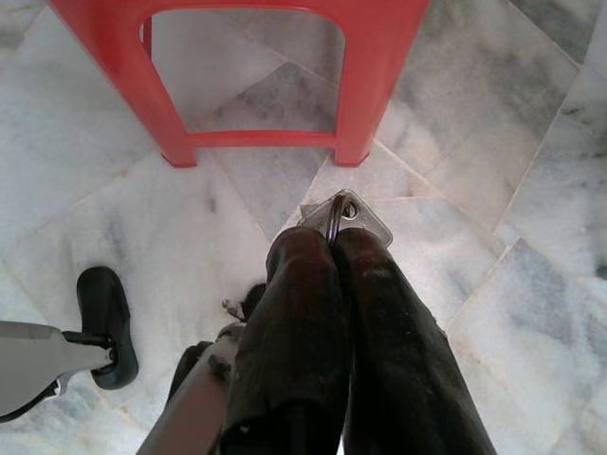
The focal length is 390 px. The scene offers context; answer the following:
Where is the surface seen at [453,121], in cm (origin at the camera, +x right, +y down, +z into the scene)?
(25.0, -16.7, 64.3)

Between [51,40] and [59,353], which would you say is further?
[51,40]

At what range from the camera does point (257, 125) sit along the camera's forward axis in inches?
24.89

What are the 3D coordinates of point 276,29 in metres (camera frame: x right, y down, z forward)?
(-0.046, -0.317, 0.636)

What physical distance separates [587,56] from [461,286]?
17.62 inches

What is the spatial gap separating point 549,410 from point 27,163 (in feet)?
3.09

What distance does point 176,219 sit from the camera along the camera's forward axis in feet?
2.04

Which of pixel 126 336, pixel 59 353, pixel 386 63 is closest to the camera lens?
pixel 386 63

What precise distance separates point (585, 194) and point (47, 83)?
91.1cm

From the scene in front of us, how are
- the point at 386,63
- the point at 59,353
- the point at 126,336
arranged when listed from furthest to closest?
the point at 126,336
the point at 59,353
the point at 386,63

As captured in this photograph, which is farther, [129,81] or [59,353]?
[59,353]

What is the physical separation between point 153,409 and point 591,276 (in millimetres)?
751

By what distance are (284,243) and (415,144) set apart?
23.69 inches

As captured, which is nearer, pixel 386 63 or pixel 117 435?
pixel 386 63

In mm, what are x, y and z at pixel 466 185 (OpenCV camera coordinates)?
(270, -61, 642)

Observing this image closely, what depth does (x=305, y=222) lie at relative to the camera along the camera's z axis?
4.79 inches

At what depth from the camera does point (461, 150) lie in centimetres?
64.3

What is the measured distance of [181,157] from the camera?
0.58 meters

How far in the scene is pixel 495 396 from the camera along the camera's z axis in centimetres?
63.1

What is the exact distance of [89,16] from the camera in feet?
0.87

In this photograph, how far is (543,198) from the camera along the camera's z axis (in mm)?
648

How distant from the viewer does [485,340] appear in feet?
2.08

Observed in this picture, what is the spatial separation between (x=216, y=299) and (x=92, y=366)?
0.625ft
